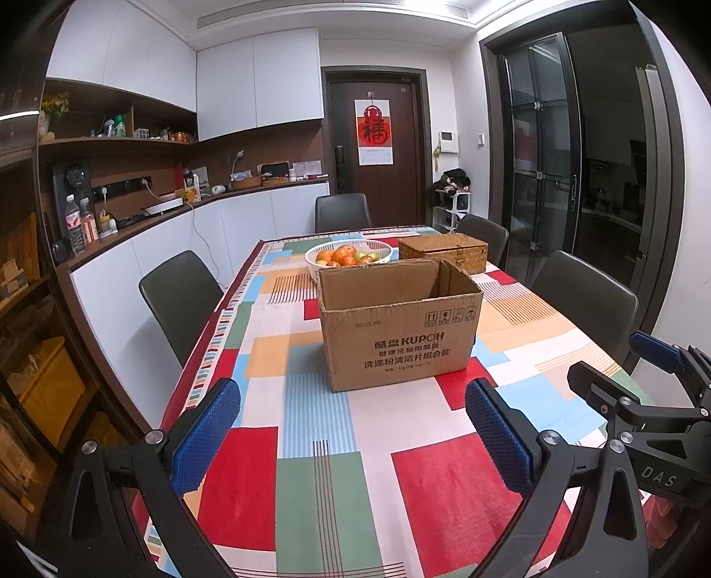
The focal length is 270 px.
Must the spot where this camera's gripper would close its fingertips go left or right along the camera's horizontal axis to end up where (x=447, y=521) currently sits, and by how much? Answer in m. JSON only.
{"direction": "right", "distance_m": 0.105}

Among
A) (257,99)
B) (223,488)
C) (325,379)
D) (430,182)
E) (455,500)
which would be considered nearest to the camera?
(455,500)

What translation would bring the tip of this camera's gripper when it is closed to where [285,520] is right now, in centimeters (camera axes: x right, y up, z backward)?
(-7.6, -21.3, -9.9)

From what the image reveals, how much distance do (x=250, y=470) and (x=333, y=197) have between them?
72.48 inches

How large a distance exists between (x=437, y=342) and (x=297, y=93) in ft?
6.922

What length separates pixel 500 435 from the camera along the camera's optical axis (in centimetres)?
7.8

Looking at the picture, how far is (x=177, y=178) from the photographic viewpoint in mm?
1849

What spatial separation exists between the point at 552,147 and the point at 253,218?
88.17 inches

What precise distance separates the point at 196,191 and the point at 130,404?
1.459 m

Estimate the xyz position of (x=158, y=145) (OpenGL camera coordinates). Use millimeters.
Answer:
(-1358, 1099, -1308)

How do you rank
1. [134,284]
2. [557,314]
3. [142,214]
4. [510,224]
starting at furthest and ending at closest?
[510,224]
[142,214]
[134,284]
[557,314]

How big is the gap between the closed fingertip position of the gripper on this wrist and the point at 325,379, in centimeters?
33.1

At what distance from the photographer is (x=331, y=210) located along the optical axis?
1.839 metres

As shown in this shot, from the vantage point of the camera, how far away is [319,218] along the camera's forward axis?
1.827 metres

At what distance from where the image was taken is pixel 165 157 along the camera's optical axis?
1599mm

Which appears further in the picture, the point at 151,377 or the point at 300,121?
the point at 300,121

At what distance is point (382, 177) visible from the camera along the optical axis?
2449mm

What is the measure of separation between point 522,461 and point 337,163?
2.652 m

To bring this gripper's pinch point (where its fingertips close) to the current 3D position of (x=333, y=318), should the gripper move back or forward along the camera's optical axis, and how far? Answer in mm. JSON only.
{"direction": "forward", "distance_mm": 214}

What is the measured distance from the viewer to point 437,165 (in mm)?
2272

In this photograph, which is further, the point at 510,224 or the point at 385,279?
the point at 510,224

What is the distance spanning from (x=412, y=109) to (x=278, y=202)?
161.6cm

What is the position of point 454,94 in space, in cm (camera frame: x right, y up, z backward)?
(97.8, 199.9, -192.8)

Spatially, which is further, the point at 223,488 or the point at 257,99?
the point at 257,99

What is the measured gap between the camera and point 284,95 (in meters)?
1.589

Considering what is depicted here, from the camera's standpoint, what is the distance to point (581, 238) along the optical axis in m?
1.158

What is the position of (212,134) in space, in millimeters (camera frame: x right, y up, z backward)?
(-1095, 1315, -1631)
